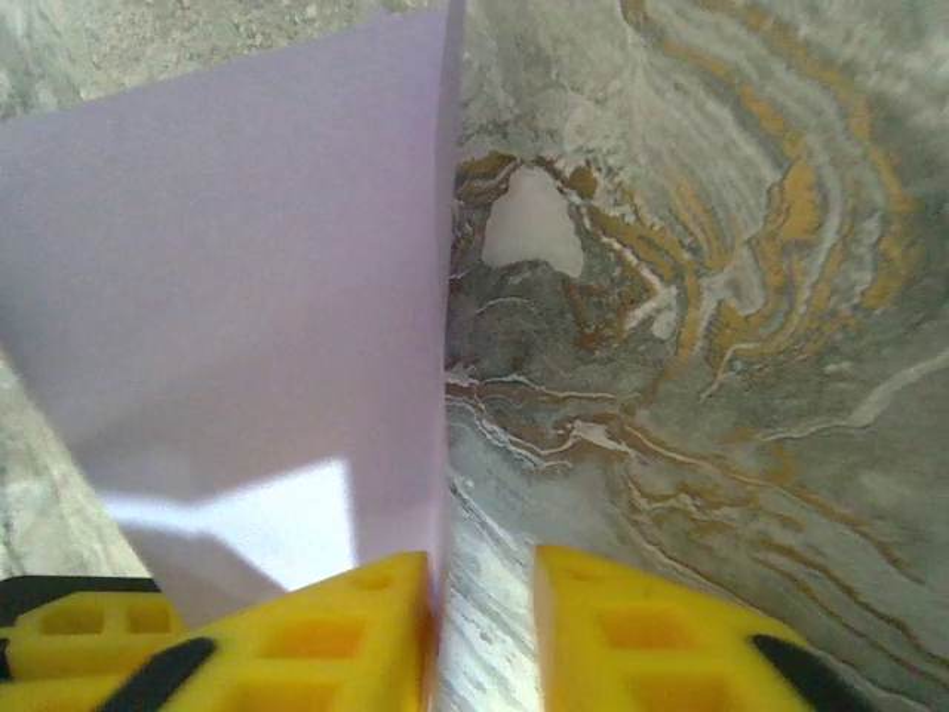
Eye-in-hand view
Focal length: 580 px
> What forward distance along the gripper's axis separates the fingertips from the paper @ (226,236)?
64 millimeters from the fingertips.
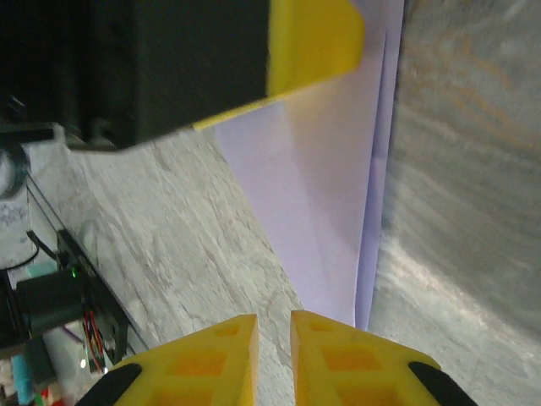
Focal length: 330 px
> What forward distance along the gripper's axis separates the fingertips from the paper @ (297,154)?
69 millimeters from the fingertips.
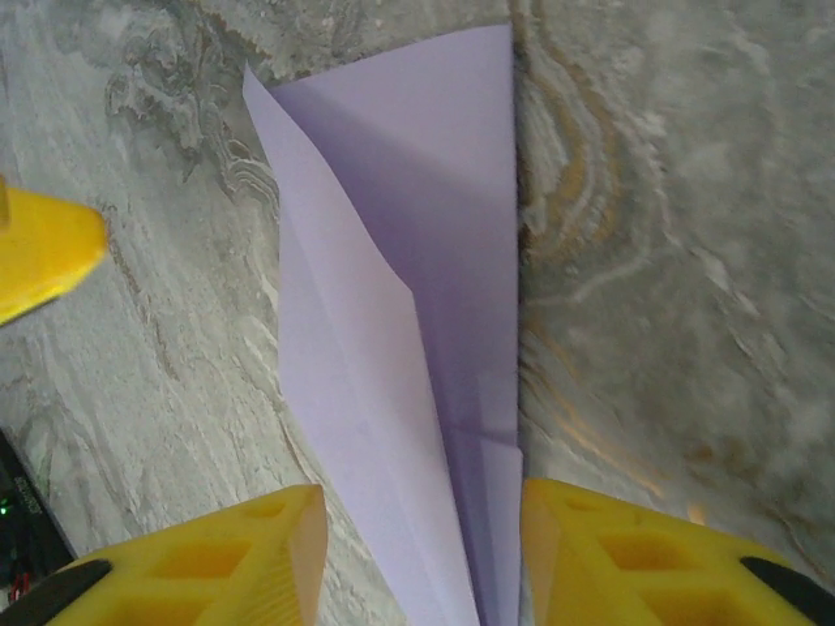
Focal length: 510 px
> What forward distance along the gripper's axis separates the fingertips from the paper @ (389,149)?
86 millimeters from the fingertips.
